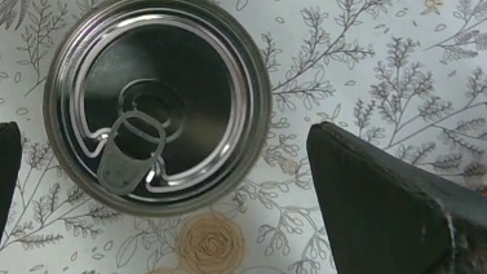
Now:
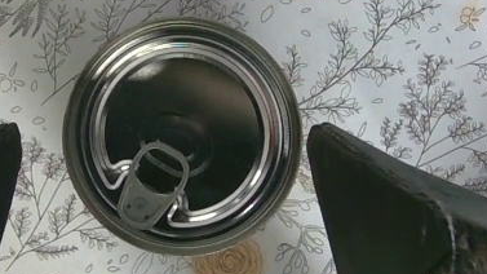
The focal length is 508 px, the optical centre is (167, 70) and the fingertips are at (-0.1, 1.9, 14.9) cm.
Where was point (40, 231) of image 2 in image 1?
[25, 221]
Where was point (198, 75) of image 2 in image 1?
[172, 45]
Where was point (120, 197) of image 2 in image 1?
[100, 164]
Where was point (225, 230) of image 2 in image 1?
[202, 193]
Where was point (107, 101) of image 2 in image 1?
[86, 74]
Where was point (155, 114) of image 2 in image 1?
[132, 84]
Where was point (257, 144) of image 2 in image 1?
[230, 109]
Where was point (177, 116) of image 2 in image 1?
[153, 85]
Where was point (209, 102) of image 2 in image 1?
[183, 71]
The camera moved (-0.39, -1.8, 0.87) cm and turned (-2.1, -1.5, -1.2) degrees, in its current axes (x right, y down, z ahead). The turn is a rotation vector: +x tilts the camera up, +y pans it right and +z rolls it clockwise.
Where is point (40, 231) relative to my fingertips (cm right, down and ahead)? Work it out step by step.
Match in image 1: (25, 221)
Lens distortion: small
Corrected for the turn = (25, 221) rotated by (2.1, 1.5, 1.2) degrees = (38, 197)
Disparity in y = 197 − 231 = -34 px
Pixels from centre = 197 − 70 = 127 px
Depth = (focal length × move down − pixels from centre × move ahead) ÷ disparity = (508 × (-1.8) − 127 × 0.87) ÷ (-34) = (-914.4 − 110.49) ÷ (-34) = -1024.89 ÷ (-34) = 30.1 cm
Right of the camera = (x − centre x) × depth ÷ focal length = (40 − 167) × 30.1 ÷ 508 = -7.5 cm
Down from the camera = (y − centre y) × depth ÷ focal length = (231 − 70) × 30.1 ÷ 508 = 9.5 cm
From the fingertips = (right, down, depth) − fingertips = (-7.5, 9.5, 30.1) − (-0.1, 1.9, 14.9) = (-7.4, 7.6, 15.2) cm
Between the fingers? no
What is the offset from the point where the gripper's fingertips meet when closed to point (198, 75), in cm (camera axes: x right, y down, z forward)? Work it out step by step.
Match in image 1: (172, 45)
Lens distortion: small
Corrected for the turn = (172, 45) rotated by (2.1, 1.5, 1.2) degrees = (186, 27)
Disparity in y = 27 − 75 = -48 px
Pixels from centre = 27 − 70 = -43 px
Depth = (focal length × move down − pixels from centre × move ahead) ÷ disparity = (508 × (-1.8) − (-43) × 0.87) ÷ (-48) = (-914.4 − (-37.41)) ÷ (-48) = -876.99 ÷ (-48) = 18.3 cm
Right of the camera = (x − centre x) × depth ÷ focal length = (198 − 167) × 18.3 ÷ 508 = 1.1 cm
Down from the camera = (y − centre y) × depth ÷ focal length = (75 − 70) × 18.3 ÷ 508 = 0.2 cm
From the fingertips = (right, down, depth) − fingertips = (1.1, 0.2, 18.3) − (-0.1, 1.9, 14.9) = (1.2, -1.7, 3.4) cm
Between the fingers? no
